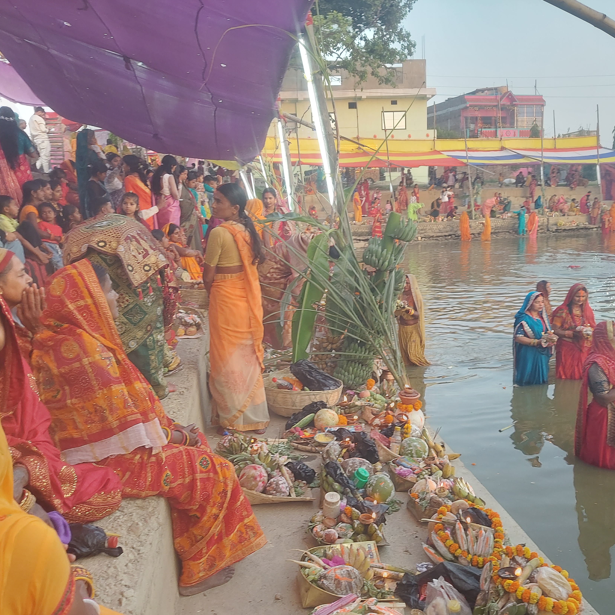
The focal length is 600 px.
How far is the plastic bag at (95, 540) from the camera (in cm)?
177.0
